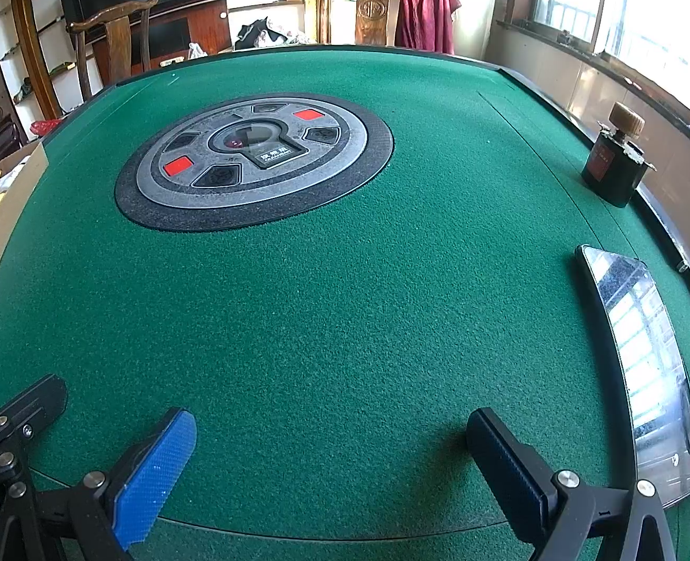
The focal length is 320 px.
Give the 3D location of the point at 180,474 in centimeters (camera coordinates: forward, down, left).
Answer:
(9.3, 7.1, 6.1)

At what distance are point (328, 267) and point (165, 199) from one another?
129 millimetres

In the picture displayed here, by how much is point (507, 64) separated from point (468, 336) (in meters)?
1.952

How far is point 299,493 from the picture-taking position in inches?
3.68

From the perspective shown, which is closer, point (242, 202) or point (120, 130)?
point (242, 202)

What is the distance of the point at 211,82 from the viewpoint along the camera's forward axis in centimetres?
37.4

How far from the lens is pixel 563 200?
21.5 cm

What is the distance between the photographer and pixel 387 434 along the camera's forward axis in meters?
0.108

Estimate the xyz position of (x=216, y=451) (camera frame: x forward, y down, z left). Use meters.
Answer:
(0.101, 0.062, 0.048)

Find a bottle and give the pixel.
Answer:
(616,162)

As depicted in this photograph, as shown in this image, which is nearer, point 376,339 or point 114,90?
point 376,339

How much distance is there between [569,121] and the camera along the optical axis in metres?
0.346

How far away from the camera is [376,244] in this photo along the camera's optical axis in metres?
0.167

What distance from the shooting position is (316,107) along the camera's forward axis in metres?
0.283

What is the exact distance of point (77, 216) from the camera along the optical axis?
190 mm

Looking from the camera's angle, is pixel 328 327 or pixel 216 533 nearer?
pixel 216 533

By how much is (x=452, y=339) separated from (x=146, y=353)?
0.137 m

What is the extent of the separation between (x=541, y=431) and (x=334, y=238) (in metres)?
0.136
